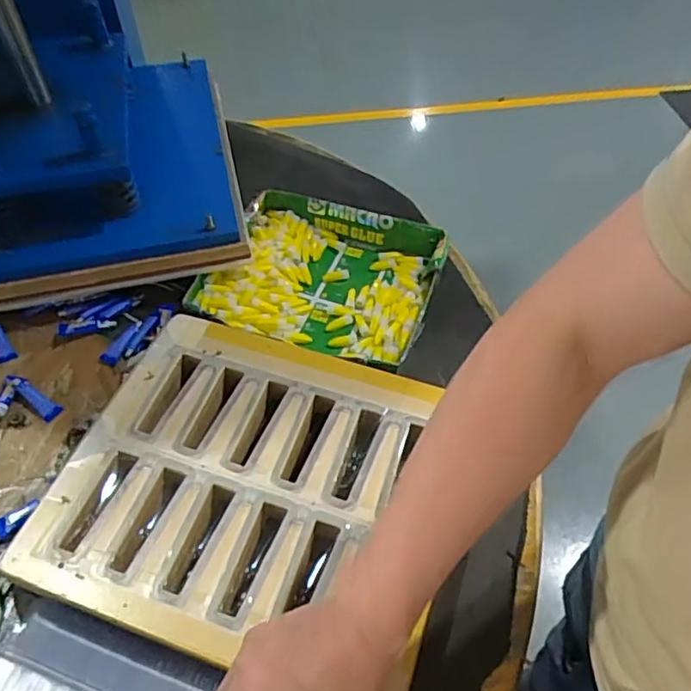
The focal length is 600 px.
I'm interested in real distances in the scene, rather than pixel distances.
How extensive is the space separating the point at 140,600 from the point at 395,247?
1.591 ft

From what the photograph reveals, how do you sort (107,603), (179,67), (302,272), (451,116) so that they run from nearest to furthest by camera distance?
(107,603) < (302,272) < (179,67) < (451,116)

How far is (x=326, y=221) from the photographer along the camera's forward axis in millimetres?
772

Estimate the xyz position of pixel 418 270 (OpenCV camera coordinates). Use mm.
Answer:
(90, -92, 726)

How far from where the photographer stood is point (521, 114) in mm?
2237

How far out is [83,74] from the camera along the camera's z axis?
2.388 feet

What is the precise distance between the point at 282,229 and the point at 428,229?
18.6 centimetres

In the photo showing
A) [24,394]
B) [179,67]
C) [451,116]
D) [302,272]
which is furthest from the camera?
[451,116]

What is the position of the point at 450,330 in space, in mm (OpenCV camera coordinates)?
(122, -18, 689)

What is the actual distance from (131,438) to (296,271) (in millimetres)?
284

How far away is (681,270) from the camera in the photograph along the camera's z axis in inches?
10.49

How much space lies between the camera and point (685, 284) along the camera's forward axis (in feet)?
0.883

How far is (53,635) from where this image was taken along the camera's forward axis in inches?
19.06

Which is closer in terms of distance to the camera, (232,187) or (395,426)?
(395,426)

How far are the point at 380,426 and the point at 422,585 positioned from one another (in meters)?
0.213

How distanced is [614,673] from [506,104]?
2.189 meters

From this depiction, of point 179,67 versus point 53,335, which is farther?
point 179,67

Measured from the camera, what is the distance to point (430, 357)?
669 millimetres

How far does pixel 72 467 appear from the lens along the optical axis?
0.540m

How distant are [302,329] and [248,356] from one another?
0.091m

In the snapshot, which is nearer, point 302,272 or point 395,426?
point 395,426

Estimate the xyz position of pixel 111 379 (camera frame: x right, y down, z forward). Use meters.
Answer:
(-0.249, 0.036, 0.639)

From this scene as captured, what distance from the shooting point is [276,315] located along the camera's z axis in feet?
2.239
